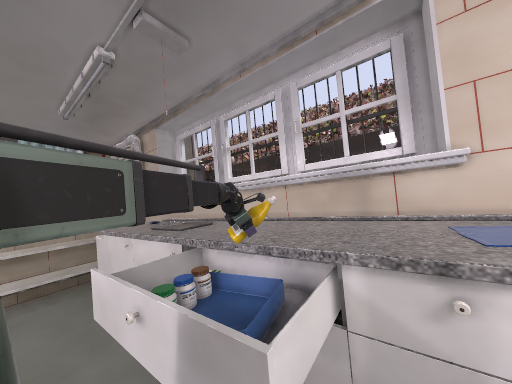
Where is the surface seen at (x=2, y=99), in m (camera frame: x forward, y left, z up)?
(1.739, 2.231, 0.814)

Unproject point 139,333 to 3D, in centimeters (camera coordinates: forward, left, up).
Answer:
(52.7, 31.1, -37.8)

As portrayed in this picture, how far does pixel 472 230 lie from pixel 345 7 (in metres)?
1.263

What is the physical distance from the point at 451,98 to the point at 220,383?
131.9 centimetres

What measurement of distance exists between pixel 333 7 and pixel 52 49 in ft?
5.766

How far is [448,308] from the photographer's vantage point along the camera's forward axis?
45.8cm

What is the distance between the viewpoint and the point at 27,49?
1247 millimetres

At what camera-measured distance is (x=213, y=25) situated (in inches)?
47.02

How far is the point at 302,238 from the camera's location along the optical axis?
79.6cm

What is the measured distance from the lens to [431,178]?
3.065 ft

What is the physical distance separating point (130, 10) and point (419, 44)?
159.6cm

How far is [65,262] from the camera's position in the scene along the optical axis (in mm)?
3015

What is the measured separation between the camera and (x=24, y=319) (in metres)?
2.201

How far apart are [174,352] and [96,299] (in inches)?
21.05

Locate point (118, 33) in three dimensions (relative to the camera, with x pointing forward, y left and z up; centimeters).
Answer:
(117.1, 81.5, 93.9)

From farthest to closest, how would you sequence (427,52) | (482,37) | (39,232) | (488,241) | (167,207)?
(427,52), (482,37), (488,241), (167,207), (39,232)

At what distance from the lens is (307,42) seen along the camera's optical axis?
4.168 ft

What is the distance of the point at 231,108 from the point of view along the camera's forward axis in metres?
1.995

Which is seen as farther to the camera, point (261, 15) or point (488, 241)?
point (261, 15)

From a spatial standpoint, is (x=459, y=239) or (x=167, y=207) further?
(x=459, y=239)

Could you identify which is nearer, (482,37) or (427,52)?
(482,37)

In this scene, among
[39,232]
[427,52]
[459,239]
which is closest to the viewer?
[39,232]

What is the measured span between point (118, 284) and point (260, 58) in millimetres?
1586
